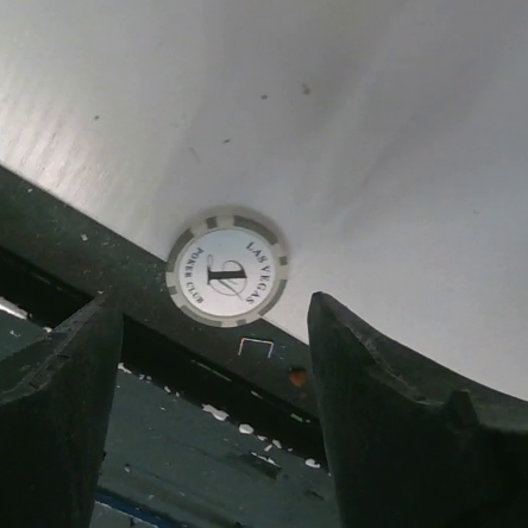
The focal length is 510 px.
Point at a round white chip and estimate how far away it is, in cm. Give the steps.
Position in the image: (228, 265)
Edge pixels: (167, 270), (288, 270)
Apparent span = 288 − 167 = 121 px
Actual span ≈ 4.0 cm
Distance from the camera = focal length × actual span / apparent span = 510 × 4.0 / 121 = 16.9 cm
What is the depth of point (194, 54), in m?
0.142
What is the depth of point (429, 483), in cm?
6.8
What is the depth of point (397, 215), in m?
0.166
